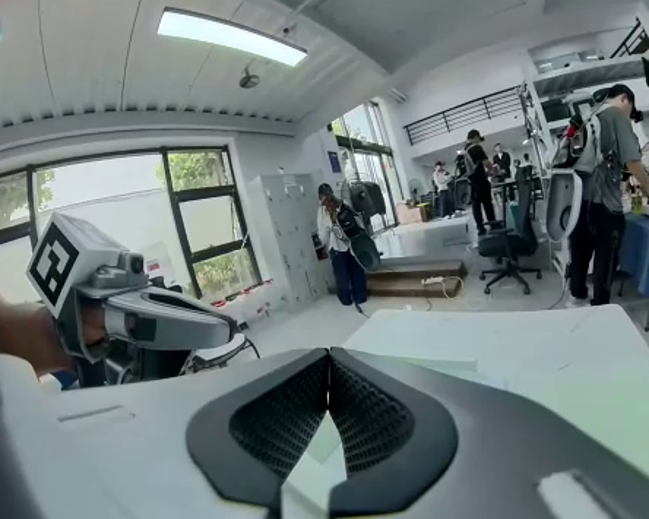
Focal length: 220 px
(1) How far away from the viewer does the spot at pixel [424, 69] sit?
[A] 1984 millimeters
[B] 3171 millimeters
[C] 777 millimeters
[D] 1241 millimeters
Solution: [A] 1984 millimeters
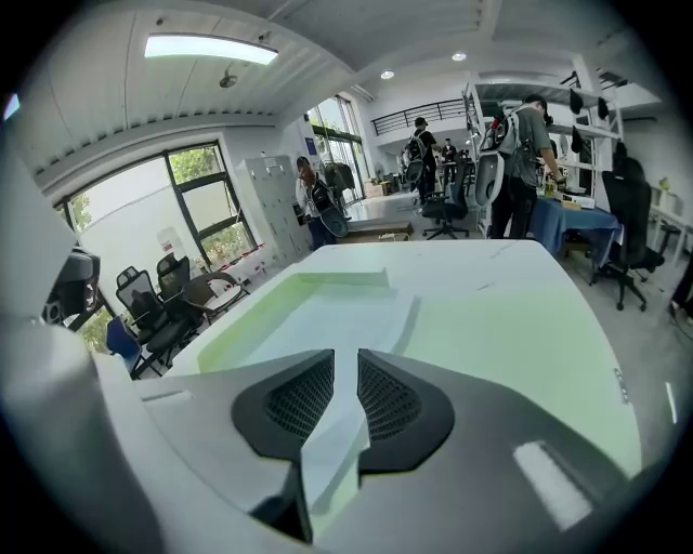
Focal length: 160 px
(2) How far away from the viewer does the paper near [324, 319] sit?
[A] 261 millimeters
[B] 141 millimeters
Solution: [A] 261 millimeters
